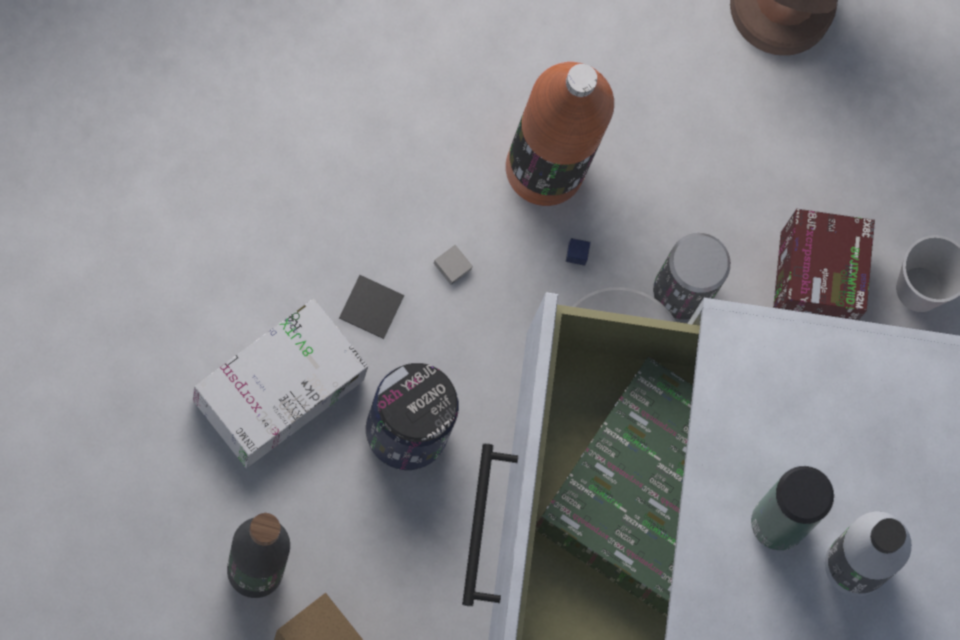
What's the depth to the box at (279, 383)?
=> 12.4 feet
What's the distance to the cup at (929, 273) from the camera position?
=> 12.9 feet
what is distance between the cube at (578, 251) and the box at (279, 383)
=> 1.2 feet
Depth of the cube at (578, 251) from the viewer?
=> 12.7 feet
Is the gap between the camera and the spot at pixel (354, 630) smaller than 30 feet? Return a boolean.
=> true
Not the pixel distance, the real one: how far is the spot at pixel (449, 395) from the spot at pixel (354, 630)?
=> 0.9 feet
Estimate the camera's range to the spot at pixel (930, 188).
=> 13.0 feet
